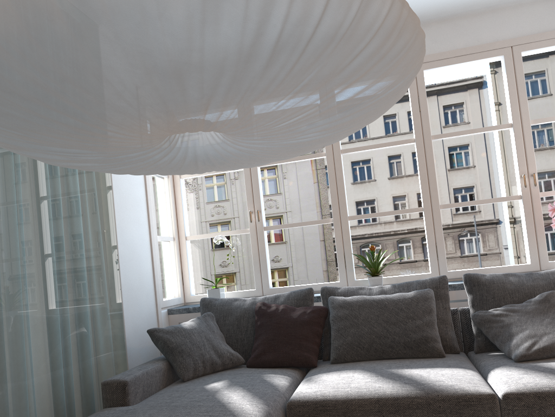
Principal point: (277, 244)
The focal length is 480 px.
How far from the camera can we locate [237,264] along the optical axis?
6338cm

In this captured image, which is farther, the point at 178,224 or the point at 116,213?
the point at 178,224

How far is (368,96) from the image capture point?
4.44 ft

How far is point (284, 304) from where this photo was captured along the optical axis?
3.20 m

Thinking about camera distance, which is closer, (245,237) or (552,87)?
(552,87)

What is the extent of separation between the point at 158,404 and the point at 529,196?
2880mm

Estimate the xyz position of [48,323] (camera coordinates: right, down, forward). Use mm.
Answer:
(-1170, 404, 2449)

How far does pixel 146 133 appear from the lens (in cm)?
133

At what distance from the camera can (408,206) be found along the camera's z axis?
56519 millimetres

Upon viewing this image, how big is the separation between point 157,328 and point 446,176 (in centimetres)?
5580

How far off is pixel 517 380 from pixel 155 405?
1694 mm

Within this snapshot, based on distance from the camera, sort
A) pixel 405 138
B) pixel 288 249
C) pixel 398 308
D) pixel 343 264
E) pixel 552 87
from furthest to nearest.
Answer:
pixel 288 249 → pixel 405 138 → pixel 552 87 → pixel 343 264 → pixel 398 308

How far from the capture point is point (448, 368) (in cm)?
247

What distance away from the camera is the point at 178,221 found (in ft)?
13.4

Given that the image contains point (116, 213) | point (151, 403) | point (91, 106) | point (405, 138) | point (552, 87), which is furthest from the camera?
point (405, 138)

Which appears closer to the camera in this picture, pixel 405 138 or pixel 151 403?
pixel 151 403

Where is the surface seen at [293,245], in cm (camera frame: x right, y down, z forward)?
(204, 14, 6118)

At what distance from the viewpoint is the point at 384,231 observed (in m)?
57.8

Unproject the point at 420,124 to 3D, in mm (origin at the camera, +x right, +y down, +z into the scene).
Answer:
(1086, -915, 3643)

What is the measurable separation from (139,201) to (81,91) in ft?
8.15

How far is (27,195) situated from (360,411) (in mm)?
1935

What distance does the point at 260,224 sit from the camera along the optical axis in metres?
3.91

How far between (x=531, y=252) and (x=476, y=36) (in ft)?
5.41
